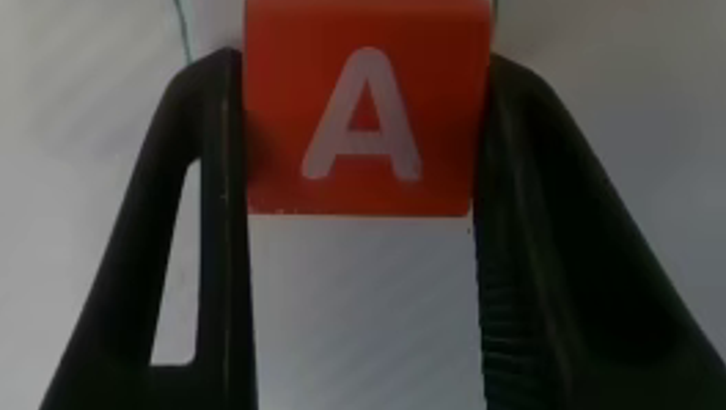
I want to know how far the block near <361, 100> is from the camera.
I'd say 11 cm.
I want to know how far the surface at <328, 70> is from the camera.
I'd say 11 cm.
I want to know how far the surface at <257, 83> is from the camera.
I'd say 11 cm.
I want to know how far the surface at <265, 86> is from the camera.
I'd say 11 cm.
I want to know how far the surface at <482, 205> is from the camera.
I'd say 11 cm.
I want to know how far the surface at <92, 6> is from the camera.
I'd say 12 cm.
